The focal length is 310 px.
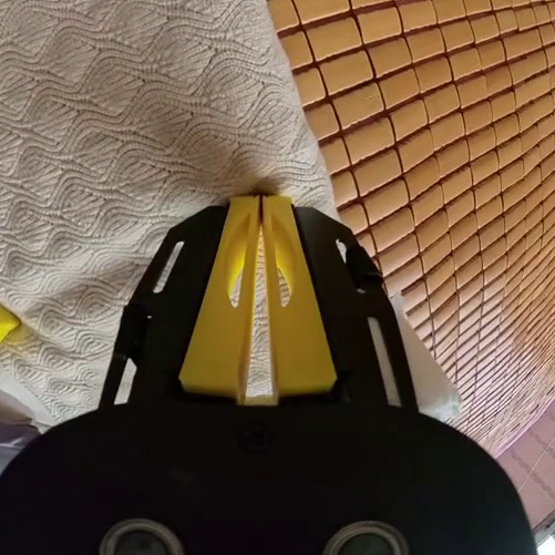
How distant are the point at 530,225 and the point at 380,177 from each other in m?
0.239

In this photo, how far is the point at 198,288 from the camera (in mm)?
82

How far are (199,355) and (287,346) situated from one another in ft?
0.066

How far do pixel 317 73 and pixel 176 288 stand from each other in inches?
5.90

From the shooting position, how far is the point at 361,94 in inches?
6.59

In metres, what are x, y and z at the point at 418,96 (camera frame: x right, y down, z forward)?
(0.105, -0.122, 0.182)

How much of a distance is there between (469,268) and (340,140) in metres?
0.200

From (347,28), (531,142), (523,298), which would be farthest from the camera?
(523,298)

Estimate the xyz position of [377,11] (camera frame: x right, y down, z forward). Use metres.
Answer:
(0.069, -0.164, 0.142)

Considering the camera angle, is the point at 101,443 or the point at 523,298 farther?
the point at 523,298

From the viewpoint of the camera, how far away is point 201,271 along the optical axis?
85mm

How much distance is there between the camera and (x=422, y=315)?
0.908ft

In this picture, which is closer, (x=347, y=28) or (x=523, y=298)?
(x=347, y=28)

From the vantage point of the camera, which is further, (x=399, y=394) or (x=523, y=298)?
(x=523, y=298)

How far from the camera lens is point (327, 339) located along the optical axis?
2.92 inches

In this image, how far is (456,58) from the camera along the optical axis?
0.176 m

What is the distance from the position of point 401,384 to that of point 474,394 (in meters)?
0.473

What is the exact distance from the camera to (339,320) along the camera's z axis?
7.7 centimetres

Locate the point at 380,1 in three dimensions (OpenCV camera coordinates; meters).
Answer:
(0.072, -0.171, 0.139)

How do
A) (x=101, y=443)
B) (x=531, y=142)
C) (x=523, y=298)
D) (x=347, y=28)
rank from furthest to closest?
(x=523, y=298), (x=531, y=142), (x=347, y=28), (x=101, y=443)

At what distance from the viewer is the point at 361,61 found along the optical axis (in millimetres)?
157

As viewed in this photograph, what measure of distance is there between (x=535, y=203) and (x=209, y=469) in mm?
398

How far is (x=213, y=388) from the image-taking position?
6.5 centimetres
